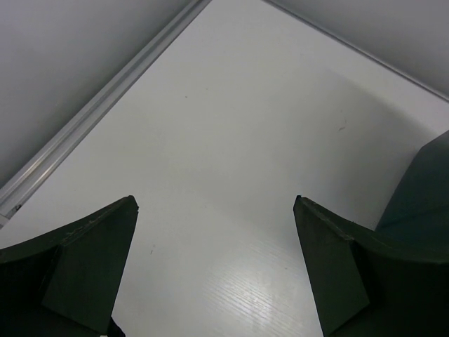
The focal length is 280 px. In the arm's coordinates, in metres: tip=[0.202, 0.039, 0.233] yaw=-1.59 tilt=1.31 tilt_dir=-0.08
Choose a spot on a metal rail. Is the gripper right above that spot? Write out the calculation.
Metal rail: pixel (91, 112)
Where the gripper would land: (182, 257)
Gap right in the image ≈ -0.155 m
Gap up in the image ≈ 0.221 m
Image right, in the arm's axes = (cos(yaw), sin(yaw)) = (cos(-1.59), sin(-1.59)) = (-0.019, -1.000)
Image up, in the arm's axes = (-sin(yaw), cos(yaw)) = (1.000, -0.019)
Move = gap right × image right + gap up × image up = -0.155 × (-0.019, -1.000) + 0.221 × (1.000, -0.019) = (0.224, 0.151) m
Goal = tip + move = (0.202, 0.039) + (0.224, 0.151) = (0.426, 0.190) m
Length of the move = √(0.224² + 0.151²) = 0.270 m
Lined up (within 0.02 m)? 0.270 ≥ 0.02, so no
